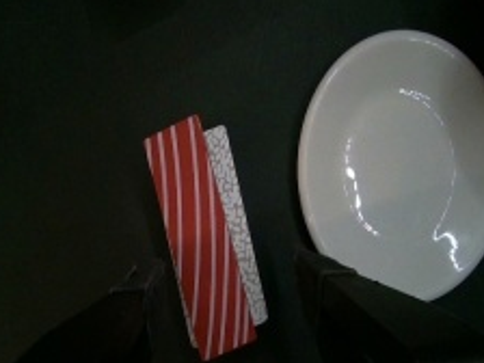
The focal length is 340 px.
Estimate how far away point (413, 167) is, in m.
0.169
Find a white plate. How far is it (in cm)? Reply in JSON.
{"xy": [400, 160], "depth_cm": 17.0}
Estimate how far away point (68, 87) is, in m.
0.179
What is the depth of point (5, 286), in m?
0.176
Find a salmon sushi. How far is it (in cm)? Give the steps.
Position in the image: (206, 236)
Endpoints: (169, 245), (247, 227)
Apparent size = sqrt((247 - 169)^2 + (245 - 227)^2) = 80 px
True size ≈ 3.7 cm
Depth = focal length * true size / apparent size = 340 * 3.7 / 80 = 15.7 cm
